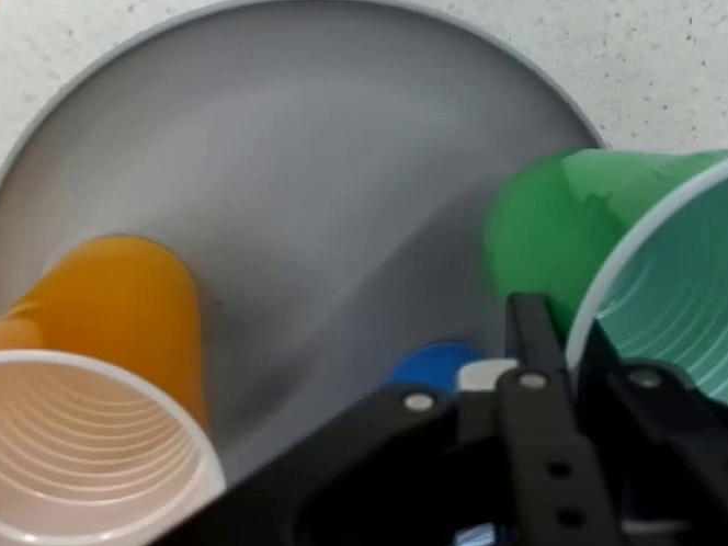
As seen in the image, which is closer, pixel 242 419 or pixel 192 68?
pixel 192 68

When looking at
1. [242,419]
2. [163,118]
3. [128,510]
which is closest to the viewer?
[128,510]

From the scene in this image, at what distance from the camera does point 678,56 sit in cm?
30.7

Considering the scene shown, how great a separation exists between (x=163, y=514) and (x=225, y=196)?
11.7 cm

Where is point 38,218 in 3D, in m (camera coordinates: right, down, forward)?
(-0.118, -0.020, 0.297)

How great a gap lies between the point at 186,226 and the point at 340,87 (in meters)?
0.080

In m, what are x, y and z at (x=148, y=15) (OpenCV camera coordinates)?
(-0.074, -0.089, 0.280)

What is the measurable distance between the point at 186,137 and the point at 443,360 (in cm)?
13.6

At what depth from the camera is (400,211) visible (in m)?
0.317

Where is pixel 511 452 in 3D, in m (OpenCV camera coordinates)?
(0.019, 0.022, 0.100)

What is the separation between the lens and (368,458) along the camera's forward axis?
107mm

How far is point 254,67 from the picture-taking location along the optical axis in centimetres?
28.5

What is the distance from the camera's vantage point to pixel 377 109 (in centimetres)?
29.8

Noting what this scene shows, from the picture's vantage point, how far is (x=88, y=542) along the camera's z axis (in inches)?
10.05

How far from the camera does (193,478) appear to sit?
0.843ft

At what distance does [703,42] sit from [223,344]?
0.745 ft

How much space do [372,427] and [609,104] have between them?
0.238 m

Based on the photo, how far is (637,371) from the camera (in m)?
0.130

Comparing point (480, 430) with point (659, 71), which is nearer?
point (480, 430)

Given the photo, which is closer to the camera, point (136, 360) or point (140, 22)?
point (136, 360)

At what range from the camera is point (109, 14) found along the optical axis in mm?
278

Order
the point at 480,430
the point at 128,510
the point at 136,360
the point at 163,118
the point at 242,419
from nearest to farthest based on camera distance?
the point at 480,430 → the point at 136,360 → the point at 128,510 → the point at 163,118 → the point at 242,419

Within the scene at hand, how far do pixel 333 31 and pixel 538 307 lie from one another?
159mm
